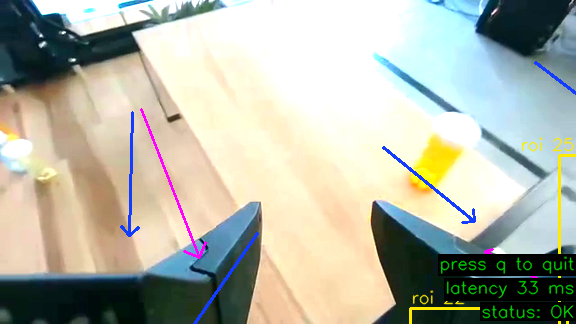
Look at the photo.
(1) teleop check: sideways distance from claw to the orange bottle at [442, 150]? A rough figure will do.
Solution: right by 9 cm
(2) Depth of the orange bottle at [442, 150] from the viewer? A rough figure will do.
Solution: roughly 19 cm
